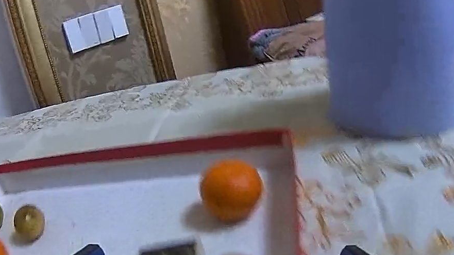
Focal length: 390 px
Cutting a strip off one side of this photo to lose the orange fruit near (x=231, y=183) but keep the tall lavender kettle, which side should I cut, right or left?
=> Left.
Along the camera's left-right direction, which way would the tall lavender kettle have to move to get closer to the orange fruit near (x=231, y=183): left or right?
=> Left.
Set down on a tray, which would leave more free space on it, the tall lavender kettle or the orange fruit near (x=231, y=183)?
=> The orange fruit.
Suppose you tipped the photo onto its side so its top edge faced right. Which of the orange fruit near (x=231, y=183) or the tall lavender kettle would sit nearer the right edge?
=> The tall lavender kettle.
Is the tall lavender kettle more likely than the orange fruit near (x=231, y=183) to fit entirely within the robot hand?
=> No.
